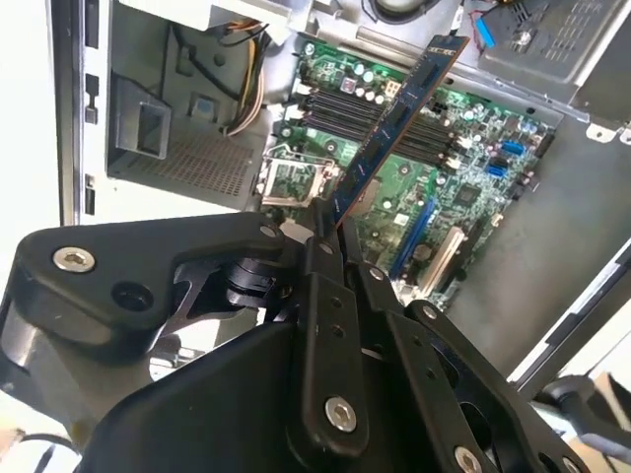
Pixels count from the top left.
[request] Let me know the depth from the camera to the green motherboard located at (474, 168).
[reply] 37.6 centimetres
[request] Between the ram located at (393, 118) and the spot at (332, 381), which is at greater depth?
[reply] the ram located at (393, 118)
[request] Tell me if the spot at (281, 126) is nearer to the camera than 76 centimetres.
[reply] yes
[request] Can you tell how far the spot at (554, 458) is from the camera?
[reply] 7.7 centimetres
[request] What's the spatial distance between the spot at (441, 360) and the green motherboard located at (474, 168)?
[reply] 31.6 centimetres
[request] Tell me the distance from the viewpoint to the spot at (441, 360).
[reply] 10.1 centimetres
